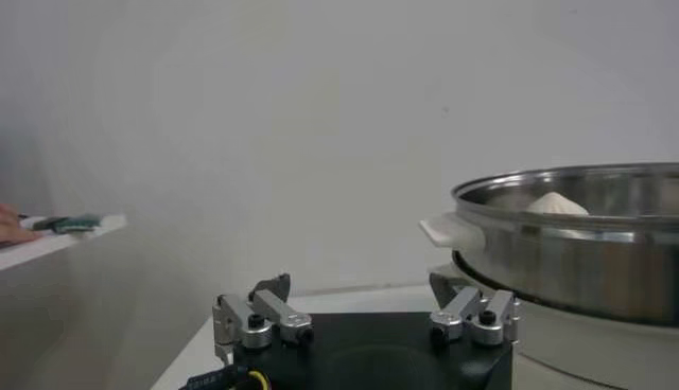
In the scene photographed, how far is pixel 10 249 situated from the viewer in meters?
0.41

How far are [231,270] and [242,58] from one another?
40.5 centimetres

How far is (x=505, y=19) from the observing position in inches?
23.47

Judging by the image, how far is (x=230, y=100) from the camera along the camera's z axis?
64.0cm

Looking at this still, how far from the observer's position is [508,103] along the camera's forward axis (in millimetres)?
620

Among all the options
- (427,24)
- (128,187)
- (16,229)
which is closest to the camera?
(16,229)

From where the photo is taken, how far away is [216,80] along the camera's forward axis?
634 mm

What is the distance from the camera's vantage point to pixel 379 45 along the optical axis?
2.008 feet

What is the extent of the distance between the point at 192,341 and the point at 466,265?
44.0 cm

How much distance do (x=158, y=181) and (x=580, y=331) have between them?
2.256 feet

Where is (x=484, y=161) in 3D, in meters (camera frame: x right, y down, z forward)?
(0.266, -0.072, 0.641)

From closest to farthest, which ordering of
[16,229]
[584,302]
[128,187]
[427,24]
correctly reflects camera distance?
[584,302] < [16,229] < [427,24] < [128,187]

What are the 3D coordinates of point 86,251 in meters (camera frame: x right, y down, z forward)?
(-0.517, 0.104, 0.709)

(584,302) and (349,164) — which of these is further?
(349,164)

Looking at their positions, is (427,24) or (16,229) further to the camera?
(427,24)

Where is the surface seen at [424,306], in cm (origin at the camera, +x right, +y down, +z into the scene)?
(14.7, 18.3, 60.3)

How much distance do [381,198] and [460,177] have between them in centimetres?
15.2

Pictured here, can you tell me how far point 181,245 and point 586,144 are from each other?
0.79 meters

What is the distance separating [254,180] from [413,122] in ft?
1.03

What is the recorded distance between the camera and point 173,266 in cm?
70.7

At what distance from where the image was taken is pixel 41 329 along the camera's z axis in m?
0.75

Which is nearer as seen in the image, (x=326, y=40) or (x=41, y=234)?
(x=41, y=234)

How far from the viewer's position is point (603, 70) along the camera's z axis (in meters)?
0.60
